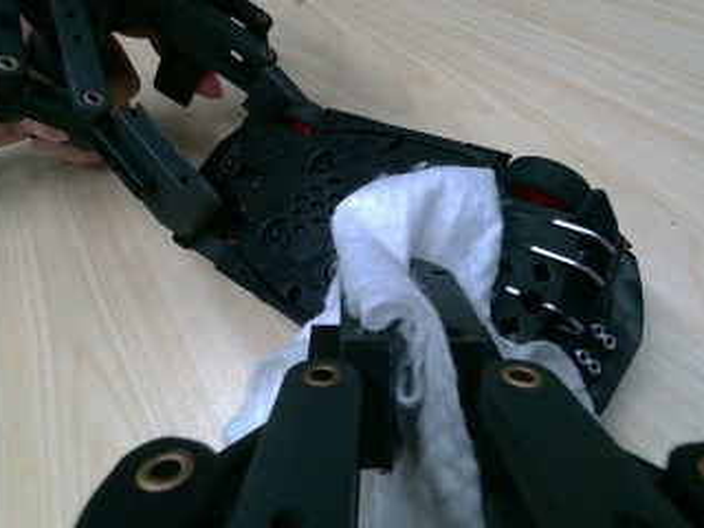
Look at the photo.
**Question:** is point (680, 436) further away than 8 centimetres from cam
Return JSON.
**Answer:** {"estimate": true}

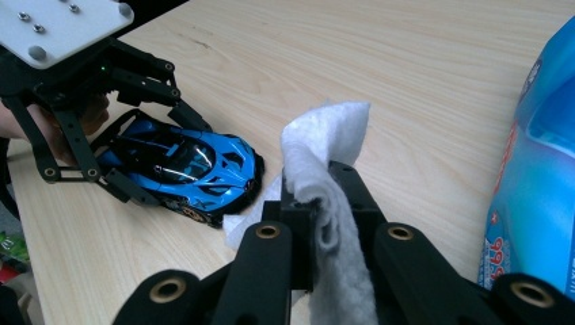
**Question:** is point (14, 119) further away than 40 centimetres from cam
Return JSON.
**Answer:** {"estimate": false}

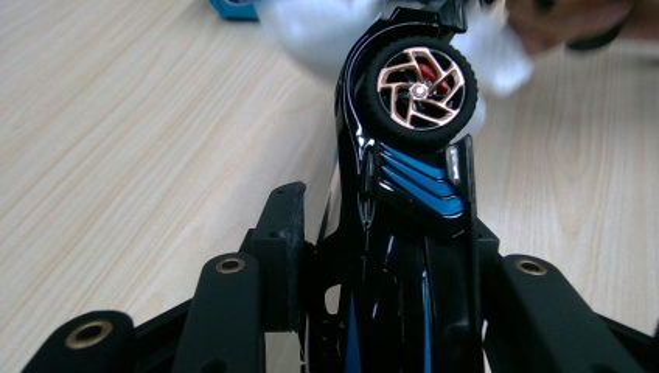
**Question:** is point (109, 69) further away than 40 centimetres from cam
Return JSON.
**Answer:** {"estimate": false}

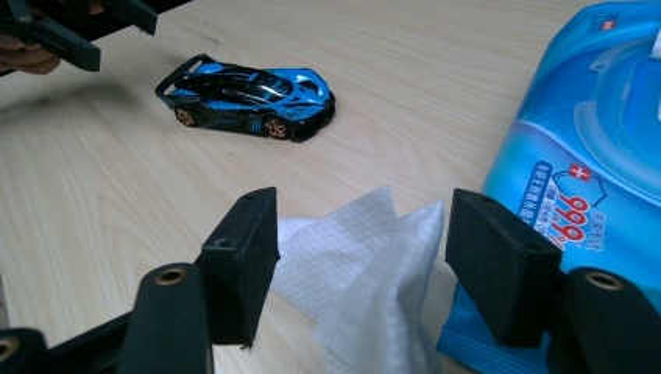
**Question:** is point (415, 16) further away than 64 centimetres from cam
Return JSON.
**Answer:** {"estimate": false}

